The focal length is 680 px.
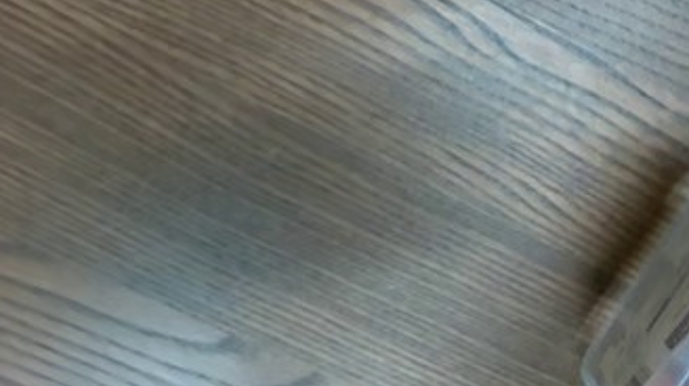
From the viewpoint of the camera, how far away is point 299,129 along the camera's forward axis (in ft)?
0.84

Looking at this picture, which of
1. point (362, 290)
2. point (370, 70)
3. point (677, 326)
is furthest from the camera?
point (362, 290)

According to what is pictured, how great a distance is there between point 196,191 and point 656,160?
178 mm

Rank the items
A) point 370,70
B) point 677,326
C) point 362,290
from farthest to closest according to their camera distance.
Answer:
point 362,290, point 370,70, point 677,326

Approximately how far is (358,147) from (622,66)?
0.10 m

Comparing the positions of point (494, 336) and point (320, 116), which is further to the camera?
point (494, 336)

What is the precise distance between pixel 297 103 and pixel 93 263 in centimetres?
10.2

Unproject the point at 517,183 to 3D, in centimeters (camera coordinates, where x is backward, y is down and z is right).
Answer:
(-26.2, -0.4, 6.7)

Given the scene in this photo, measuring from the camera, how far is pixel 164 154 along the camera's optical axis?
260mm

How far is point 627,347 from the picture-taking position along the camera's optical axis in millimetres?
243

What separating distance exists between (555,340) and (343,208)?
105 millimetres

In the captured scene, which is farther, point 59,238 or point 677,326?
point 59,238

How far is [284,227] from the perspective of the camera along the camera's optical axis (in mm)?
267

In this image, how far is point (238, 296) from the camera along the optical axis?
10.81 inches

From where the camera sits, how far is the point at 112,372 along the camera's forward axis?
283 mm

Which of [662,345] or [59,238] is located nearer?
[662,345]

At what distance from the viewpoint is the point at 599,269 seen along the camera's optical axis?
27.1 cm

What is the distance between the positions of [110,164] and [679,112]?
0.713 feet

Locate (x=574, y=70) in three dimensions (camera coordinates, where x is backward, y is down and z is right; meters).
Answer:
(-0.252, -0.046, 0.086)

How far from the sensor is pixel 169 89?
0.25m

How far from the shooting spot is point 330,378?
28.4 centimetres

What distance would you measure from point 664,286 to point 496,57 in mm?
103

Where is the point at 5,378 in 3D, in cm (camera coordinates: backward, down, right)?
(-28.4, 7.7, -13.9)
